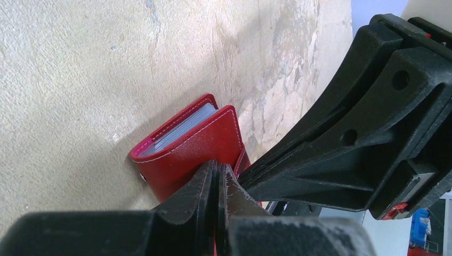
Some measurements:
> Robot self-check: advance 3 cm in gripper direction; still short of the red card holder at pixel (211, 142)?
[a] Yes [b] No
b
